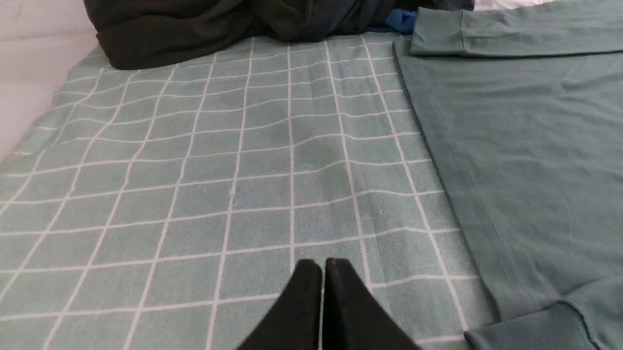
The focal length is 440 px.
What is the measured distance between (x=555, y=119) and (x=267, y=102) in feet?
0.878

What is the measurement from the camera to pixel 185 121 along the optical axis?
0.443 meters

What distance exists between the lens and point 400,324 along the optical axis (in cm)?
24.5

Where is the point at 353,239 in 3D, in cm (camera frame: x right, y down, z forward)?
(2.7, 4.0, 29.7)

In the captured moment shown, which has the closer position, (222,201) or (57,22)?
(222,201)

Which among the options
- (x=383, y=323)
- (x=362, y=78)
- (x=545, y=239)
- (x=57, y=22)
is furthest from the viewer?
(x=57, y=22)

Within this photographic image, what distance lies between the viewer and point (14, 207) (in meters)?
0.364

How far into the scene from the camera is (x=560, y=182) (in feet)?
1.042

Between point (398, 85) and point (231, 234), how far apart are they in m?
0.245

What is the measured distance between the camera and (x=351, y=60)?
512 mm

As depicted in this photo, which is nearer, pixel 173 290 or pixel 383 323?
pixel 383 323

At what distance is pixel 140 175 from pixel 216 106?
0.119m

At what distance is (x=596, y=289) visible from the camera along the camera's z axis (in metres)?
0.248

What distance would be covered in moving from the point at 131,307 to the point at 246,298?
0.236 feet

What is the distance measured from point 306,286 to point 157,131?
37.6cm

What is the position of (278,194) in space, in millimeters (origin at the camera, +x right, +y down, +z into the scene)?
(-27, 11, 341)

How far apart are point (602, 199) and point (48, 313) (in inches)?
14.58

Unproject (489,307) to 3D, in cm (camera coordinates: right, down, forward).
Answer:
(9.9, 7.1, 24.7)

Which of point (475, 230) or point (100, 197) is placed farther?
point (100, 197)

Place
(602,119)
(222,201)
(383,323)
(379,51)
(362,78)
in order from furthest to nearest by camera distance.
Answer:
(379,51) > (362,78) > (602,119) > (222,201) > (383,323)

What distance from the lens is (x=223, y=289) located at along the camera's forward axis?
0.906ft

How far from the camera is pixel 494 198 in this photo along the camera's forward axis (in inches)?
12.28

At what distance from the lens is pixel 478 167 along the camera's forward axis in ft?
1.113
